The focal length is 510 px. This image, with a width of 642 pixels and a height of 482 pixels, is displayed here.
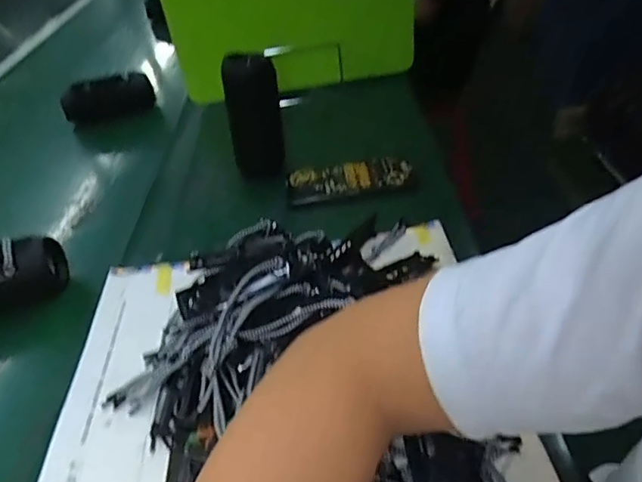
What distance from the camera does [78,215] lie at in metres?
0.68

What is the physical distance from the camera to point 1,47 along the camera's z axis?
74.92 inches

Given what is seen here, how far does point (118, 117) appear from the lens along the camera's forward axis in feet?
2.96

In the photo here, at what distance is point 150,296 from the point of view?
1.731 feet

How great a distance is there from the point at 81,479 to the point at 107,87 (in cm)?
69.1

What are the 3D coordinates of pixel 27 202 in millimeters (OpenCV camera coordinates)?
(-571, -76, 994)

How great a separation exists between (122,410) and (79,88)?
0.65m

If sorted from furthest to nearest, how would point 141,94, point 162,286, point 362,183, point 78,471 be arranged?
point 141,94, point 362,183, point 162,286, point 78,471

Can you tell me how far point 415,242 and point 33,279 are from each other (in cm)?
41.6

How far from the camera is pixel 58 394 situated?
0.57 m

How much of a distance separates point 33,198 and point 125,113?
0.888ft

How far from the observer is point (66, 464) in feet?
1.29

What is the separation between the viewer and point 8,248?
0.53 meters

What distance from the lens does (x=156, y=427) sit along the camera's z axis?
0.40 metres

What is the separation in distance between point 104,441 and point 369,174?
40.3cm

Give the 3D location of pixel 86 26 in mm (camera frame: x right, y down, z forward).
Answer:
(-719, -658, 1567)

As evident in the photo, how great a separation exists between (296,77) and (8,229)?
2.119 ft

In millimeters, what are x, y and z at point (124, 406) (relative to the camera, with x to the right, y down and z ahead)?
(-164, 138, 425)

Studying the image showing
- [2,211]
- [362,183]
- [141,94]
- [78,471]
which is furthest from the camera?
[2,211]

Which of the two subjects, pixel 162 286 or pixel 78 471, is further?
pixel 162 286

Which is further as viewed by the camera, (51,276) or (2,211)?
(2,211)

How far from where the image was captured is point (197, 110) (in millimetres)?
883
